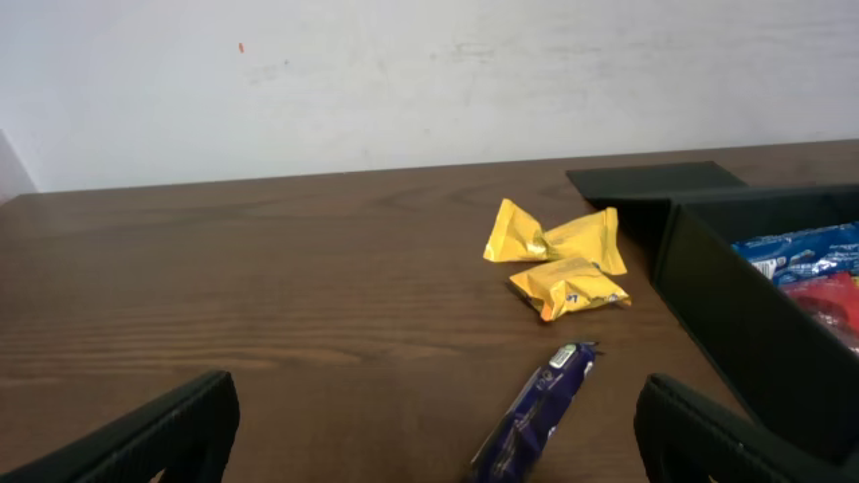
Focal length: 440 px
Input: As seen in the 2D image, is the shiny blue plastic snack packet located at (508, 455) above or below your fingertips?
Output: below
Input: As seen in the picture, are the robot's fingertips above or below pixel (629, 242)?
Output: below
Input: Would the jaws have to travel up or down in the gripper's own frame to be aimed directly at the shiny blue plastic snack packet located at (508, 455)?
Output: down
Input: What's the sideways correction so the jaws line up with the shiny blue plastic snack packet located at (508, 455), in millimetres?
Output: right: 40 millimetres
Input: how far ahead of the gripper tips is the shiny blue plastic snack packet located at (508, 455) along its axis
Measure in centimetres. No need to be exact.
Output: about 9 centimetres
